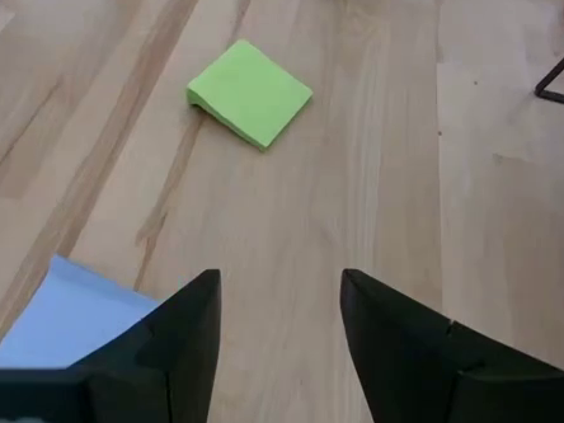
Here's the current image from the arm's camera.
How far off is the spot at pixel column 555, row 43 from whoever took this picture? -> 0.455 metres
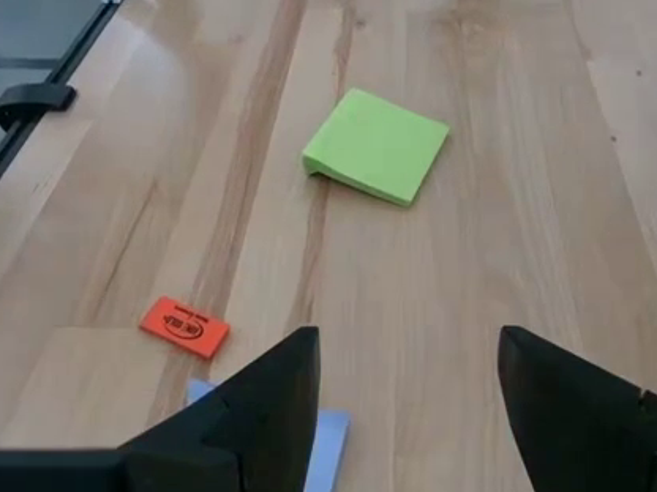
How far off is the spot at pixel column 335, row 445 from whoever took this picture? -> 0.226 metres
